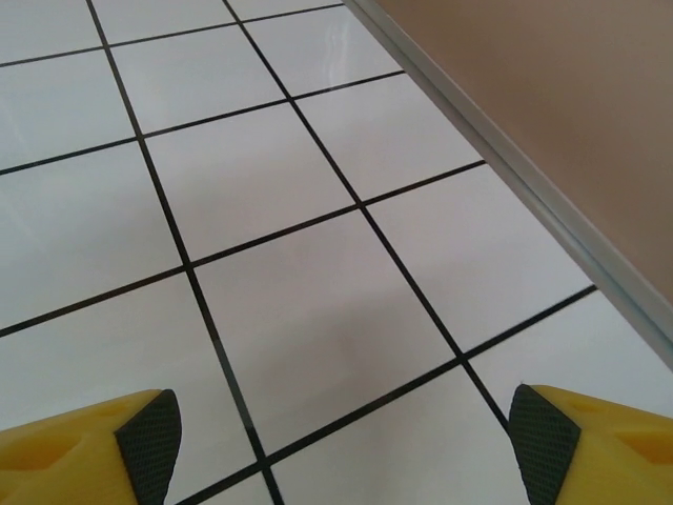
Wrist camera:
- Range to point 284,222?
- 23.1 cm
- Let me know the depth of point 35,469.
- 7.0 cm
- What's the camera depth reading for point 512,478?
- 17.2 cm
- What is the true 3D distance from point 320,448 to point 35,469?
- 11.9 cm
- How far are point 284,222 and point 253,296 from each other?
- 4.8 cm
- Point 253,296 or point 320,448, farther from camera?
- point 253,296
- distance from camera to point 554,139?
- 27.7 cm
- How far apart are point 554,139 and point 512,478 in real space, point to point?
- 21.3 cm
